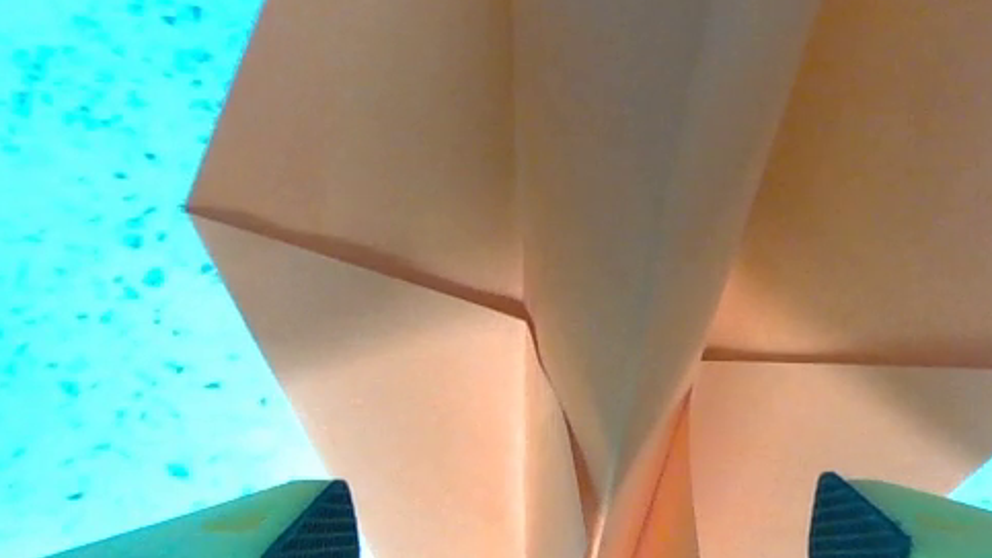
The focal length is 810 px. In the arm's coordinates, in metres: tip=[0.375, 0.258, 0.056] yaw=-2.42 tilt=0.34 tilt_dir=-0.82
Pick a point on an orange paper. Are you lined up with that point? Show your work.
Orange paper: pixel (637, 197)
Where the gripper would land: (586, 450)
Error right in the image ≈ 0.007 m
Error up in the image ≈ 0.037 m
Image right, in the arm's axes = (cos(yaw), sin(yaw)) = (cos(-2.42), sin(-2.42)) = (-0.751, -0.661)
Image up, in the arm's axes = (-sin(yaw), cos(yaw)) = (0.661, -0.751)
Move = error right × image right + error up × image up = 0.007 × (-0.751, -0.661) + 0.037 × (0.661, -0.751) = (0.019, -0.032) m
New position = tip + move = (0.375, 0.258) + (0.019, -0.032) = (0.394, 0.226) m
Distance to move = √(0.019² + (-0.032)²) = 0.037 m
Lined up (within 0.02 m)? 0.037 ≥ 0.02, so no
